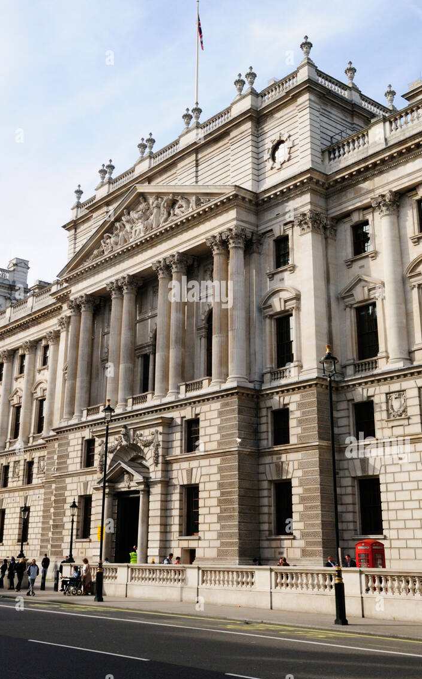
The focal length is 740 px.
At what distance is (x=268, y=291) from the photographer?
127ft

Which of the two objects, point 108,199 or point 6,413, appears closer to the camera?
point 108,199

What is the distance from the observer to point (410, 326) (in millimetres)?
33060

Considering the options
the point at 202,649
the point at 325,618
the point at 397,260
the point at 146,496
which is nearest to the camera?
the point at 202,649

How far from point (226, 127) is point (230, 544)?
22.8 meters

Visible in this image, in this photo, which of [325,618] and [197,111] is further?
[197,111]

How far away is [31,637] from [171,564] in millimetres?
17536

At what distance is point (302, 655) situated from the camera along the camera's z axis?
1400cm

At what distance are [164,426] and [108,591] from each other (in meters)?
9.84

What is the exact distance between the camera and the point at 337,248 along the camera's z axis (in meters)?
37.5

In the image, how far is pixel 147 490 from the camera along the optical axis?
131 feet

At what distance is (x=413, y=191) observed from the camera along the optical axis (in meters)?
34.3

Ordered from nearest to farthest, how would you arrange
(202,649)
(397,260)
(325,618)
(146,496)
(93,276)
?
(202,649), (325,618), (397,260), (146,496), (93,276)

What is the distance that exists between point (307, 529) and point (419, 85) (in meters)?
24.3

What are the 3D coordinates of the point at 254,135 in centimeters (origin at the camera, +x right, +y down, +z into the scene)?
(244, -1141, 4091)

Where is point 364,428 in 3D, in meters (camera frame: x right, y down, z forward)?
(7.00, 4.06, 33.84)

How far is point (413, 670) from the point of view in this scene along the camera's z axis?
1262 cm

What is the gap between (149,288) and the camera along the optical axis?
154 feet

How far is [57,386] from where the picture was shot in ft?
183

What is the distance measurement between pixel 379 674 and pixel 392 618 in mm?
10608

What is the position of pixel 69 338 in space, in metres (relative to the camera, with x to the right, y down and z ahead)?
(-9.86, -0.11, 51.23)

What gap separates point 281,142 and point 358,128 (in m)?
5.22

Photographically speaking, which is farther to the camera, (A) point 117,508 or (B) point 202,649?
(A) point 117,508
